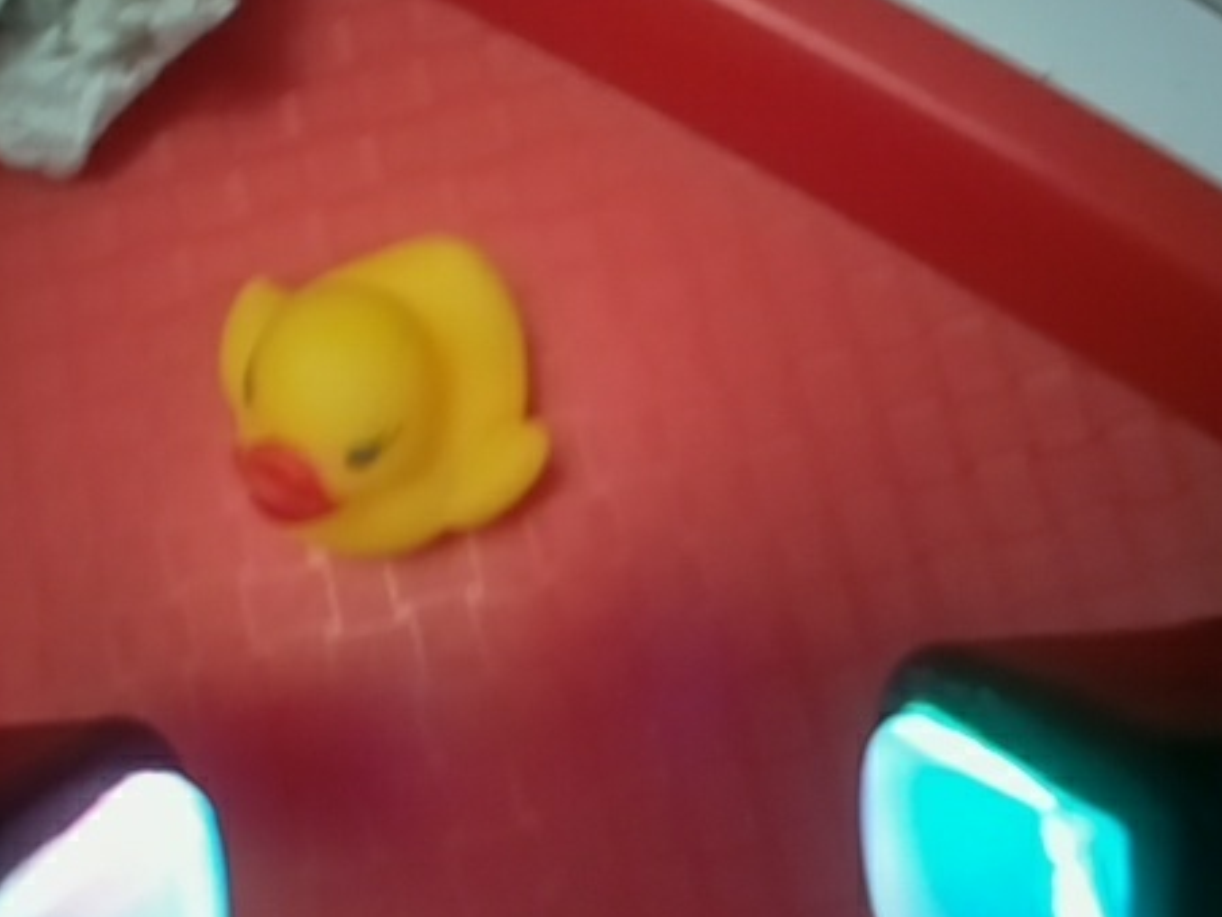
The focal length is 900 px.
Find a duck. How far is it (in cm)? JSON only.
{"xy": [377, 385], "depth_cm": 7.6}
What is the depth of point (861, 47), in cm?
8.9
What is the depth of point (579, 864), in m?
0.095
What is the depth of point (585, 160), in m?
0.105
